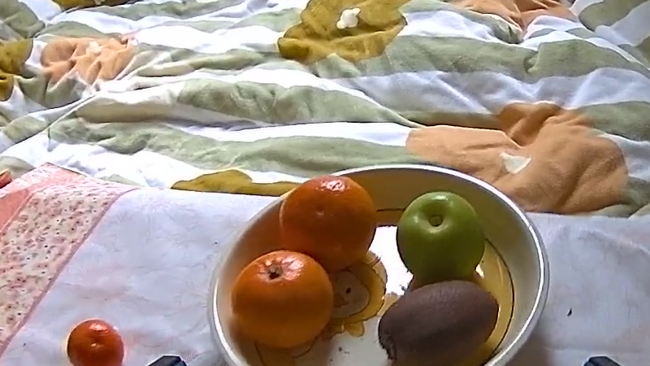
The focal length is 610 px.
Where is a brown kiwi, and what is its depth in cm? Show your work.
Location: (436, 326)
Opposite edges: (391, 360), (482, 289)
Apparent size = √((482 - 391)² + (360 - 289)²) = 115 px
Real size ≈ 6.2 cm
Depth = focal length · real size / apparent size = 610 · 6.2 / 115 = 32.9 cm
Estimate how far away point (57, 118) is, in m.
1.064
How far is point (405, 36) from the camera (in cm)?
94.6
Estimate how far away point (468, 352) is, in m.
0.309
